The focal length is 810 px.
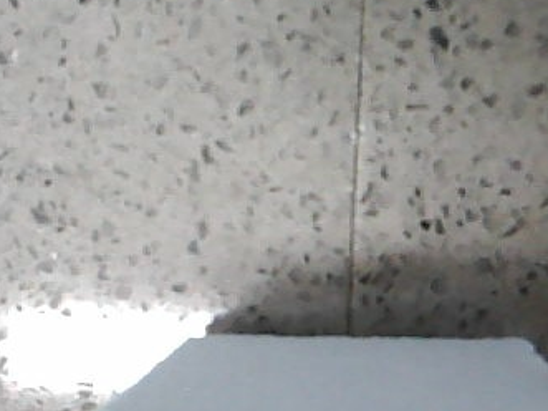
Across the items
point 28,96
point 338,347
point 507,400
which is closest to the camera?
point 507,400

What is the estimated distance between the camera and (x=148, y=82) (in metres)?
0.15

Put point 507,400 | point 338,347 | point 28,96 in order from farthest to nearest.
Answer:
point 28,96
point 338,347
point 507,400

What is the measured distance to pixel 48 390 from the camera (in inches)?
5.95

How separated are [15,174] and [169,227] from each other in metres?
0.03

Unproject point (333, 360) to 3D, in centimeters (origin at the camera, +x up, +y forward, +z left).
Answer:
(-2.3, 11.9, -0.9)

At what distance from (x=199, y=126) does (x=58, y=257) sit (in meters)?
0.04

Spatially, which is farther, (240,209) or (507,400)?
(240,209)

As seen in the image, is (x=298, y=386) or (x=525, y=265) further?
(x=525, y=265)

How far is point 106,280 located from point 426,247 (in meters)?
0.06

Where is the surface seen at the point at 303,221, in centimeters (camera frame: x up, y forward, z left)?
(-0.3, 14.2, -0.5)

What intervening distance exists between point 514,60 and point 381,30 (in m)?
0.02

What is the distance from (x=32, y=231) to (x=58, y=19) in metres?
0.04

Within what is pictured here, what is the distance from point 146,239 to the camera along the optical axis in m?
0.15

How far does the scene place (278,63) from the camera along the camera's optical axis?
143mm

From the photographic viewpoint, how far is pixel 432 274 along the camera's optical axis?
139 mm

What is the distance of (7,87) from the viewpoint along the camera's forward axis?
151mm

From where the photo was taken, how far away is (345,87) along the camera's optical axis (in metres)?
0.14

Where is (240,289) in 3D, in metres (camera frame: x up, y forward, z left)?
(-0.015, 0.145, 0.006)

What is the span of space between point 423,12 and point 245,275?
55mm

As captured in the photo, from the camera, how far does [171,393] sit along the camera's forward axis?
0.10 meters

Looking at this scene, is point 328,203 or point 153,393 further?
point 328,203

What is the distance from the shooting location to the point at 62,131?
150 mm
